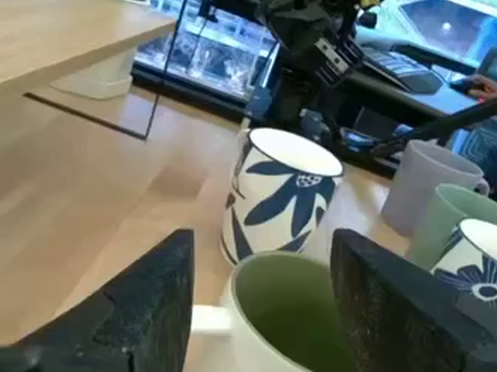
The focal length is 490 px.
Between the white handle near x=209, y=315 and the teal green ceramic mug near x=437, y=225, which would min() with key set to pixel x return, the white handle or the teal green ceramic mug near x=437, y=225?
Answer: The white handle.
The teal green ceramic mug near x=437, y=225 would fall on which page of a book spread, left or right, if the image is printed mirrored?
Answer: Left.
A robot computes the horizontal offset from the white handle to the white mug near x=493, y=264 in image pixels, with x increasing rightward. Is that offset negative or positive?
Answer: Positive.
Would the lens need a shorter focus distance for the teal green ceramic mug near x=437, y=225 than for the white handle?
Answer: No.
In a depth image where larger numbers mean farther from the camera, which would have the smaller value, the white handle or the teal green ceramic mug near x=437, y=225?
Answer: The white handle.
